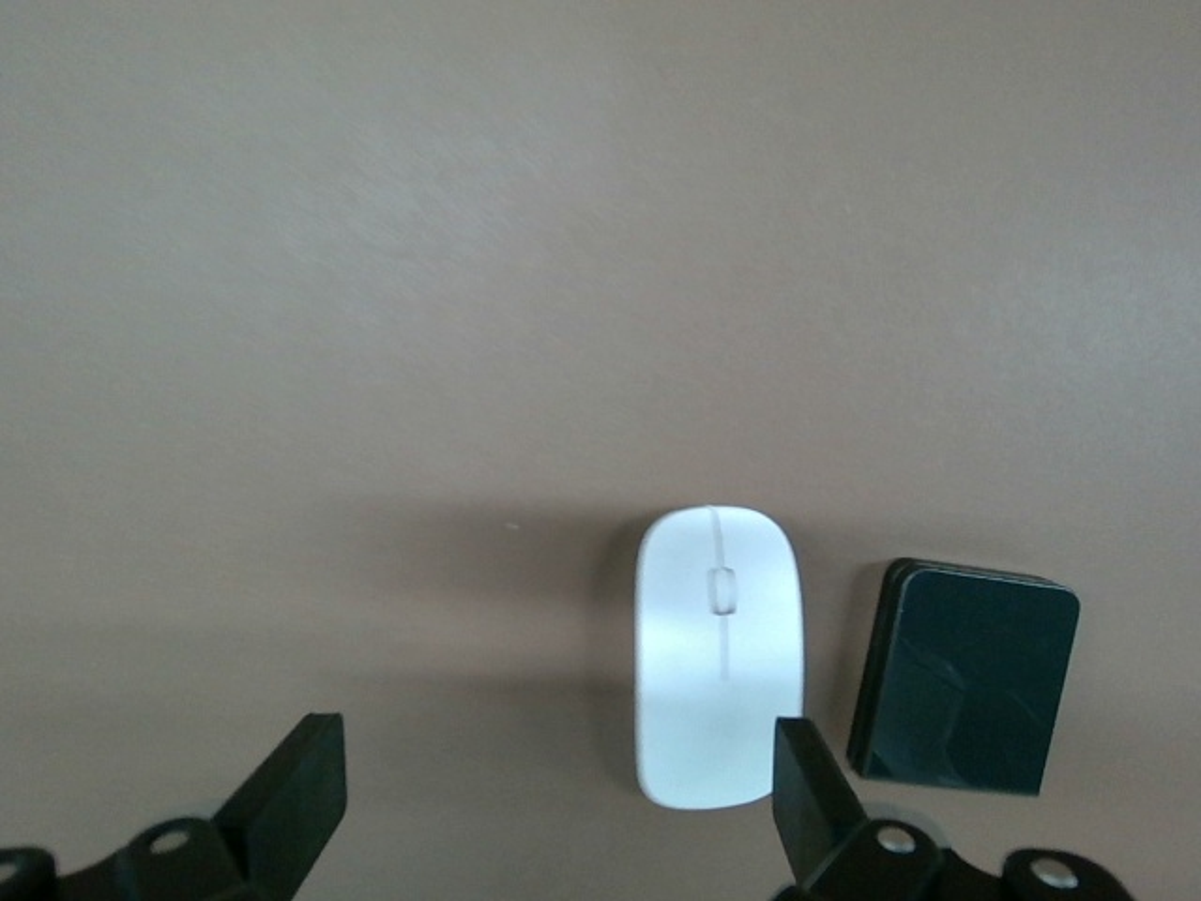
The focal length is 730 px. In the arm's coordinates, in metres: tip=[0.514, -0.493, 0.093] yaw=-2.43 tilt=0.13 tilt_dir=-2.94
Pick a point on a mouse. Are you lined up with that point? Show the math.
Mouse: at (717, 650)
Spot straight below the gripper: (546, 590)
Gap right in the image ≈ 0.058 m
Gap up in the image ≈ -0.018 m
Image right, in the arm's axes = (cos(yaw), sin(yaw)) = (cos(-2.43), sin(-2.43)) = (-0.757, -0.653)
Image up, in the arm's axes = (-sin(yaw), cos(yaw)) = (0.653, -0.757)
Move = gap right · image right + gap up · image up = 0.058 · (-0.757, -0.653) + (-0.018) · (0.653, -0.757) = (-0.056, -0.024) m
Goal = tip + move = (0.514, -0.493) + (-0.056, -0.024) = (0.458, -0.517) m
Distance to move = √((-0.056)² + (-0.024)²) = 0.061 m
Lined up (within 0.02 m)? 0.061 ≥ 0.02, so no
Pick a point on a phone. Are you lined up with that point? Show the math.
Phone: at (965, 676)
Spot straight below the gripper: (546, 590)
Gap right in the image ≈ 0.158 m
Gap up in the image ≈ -0.040 m
Image right, in the arm's axes = (cos(yaw), sin(yaw)) = (cos(-2.43), sin(-2.43)) = (-0.757, -0.653)
Image up, in the arm's axes = (-sin(yaw), cos(yaw)) = (0.653, -0.757)
Move = gap right · image right + gap up · image up = 0.158 · (-0.757, -0.653) + (-0.040) · (0.653, -0.757) = (-0.146, -0.073) m
Goal = tip + move = (0.514, -0.493) + (-0.146, -0.073) = (0.368, -0.566) m
Distance to move = √((-0.146)² + (-0.073)²) = 0.163 m
Lined up (within 0.02 m)? 0.163 ≥ 0.02, so no
